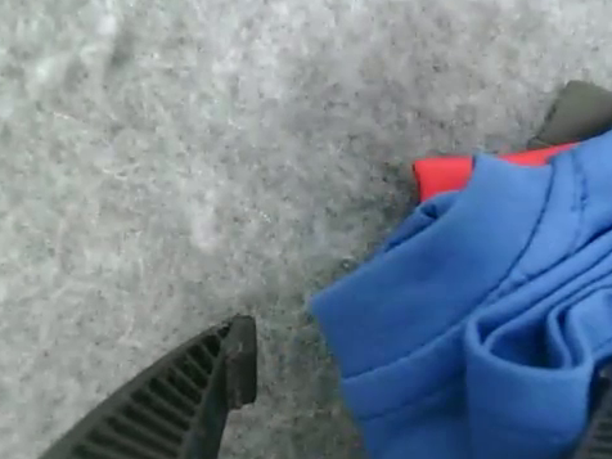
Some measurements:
**Tell me the distance from the viewpoint to the surface at x=171, y=172.**
12.5 centimetres

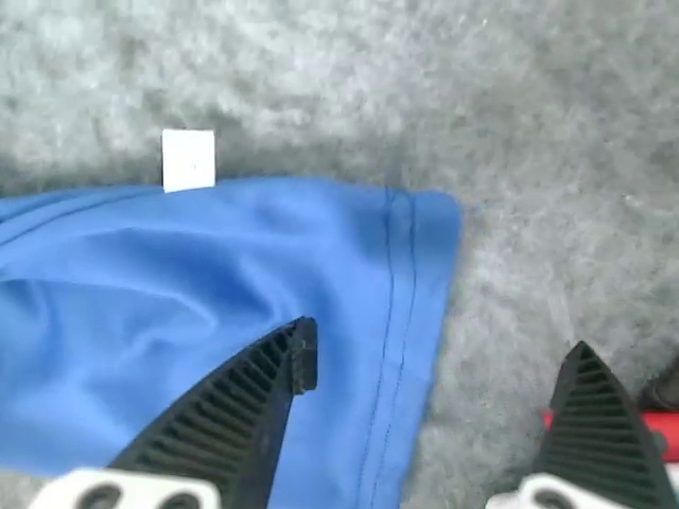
**Tell me the distance from the viewpoint to the surface at x=255, y=441.**
9.0 centimetres

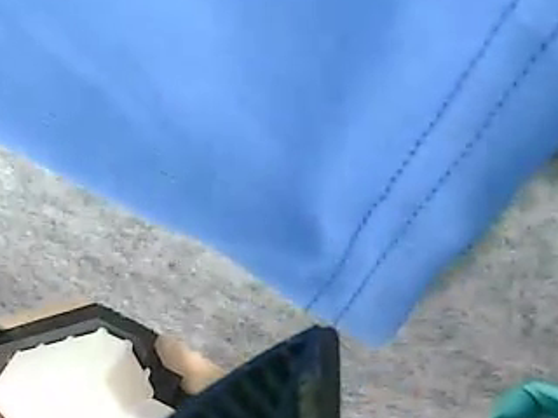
**Tell me the distance from the viewpoint to the surface at x=494, y=244.**
15.5 centimetres

